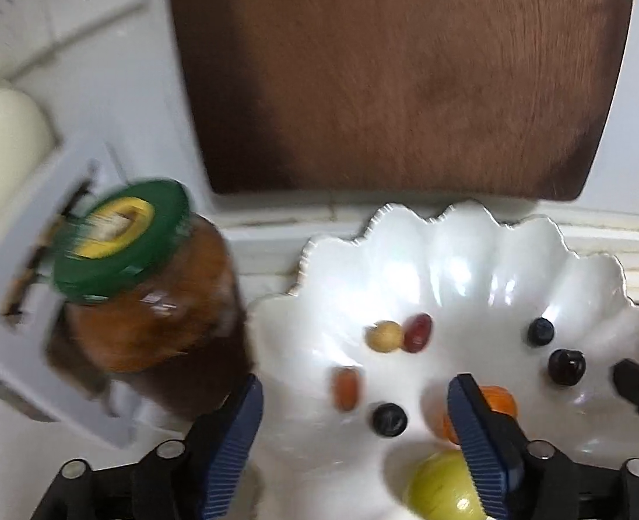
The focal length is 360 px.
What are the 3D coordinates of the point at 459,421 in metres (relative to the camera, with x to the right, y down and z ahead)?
(0.041, 0.048, 0.093)

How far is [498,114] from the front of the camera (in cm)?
18.4

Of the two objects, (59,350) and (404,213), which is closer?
(59,350)

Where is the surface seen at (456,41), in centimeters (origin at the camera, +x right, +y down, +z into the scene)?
(7.0, -12.0, 15.8)

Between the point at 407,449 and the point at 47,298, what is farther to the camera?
the point at 407,449

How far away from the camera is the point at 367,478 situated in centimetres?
18.2

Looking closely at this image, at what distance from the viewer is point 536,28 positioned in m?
0.141

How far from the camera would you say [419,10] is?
5.90 inches

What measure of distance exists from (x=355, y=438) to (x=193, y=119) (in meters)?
0.223

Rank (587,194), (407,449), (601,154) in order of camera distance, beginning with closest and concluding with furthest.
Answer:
1. (407,449)
2. (601,154)
3. (587,194)

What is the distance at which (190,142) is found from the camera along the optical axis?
0.251 meters

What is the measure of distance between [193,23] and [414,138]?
149 millimetres

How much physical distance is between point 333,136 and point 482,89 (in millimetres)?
94

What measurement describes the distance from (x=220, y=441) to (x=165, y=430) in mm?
188

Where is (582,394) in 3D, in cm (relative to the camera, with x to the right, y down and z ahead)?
(18.6, 9.4, 19.1)

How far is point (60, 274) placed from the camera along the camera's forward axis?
137 mm

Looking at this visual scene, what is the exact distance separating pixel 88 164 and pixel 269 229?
0.524 ft

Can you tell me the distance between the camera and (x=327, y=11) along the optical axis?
0.513 feet

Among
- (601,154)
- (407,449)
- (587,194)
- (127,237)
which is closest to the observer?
(127,237)

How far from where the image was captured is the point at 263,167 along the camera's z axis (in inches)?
8.98

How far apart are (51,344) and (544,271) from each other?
34.1 centimetres

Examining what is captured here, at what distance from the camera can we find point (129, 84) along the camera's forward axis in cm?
21.4
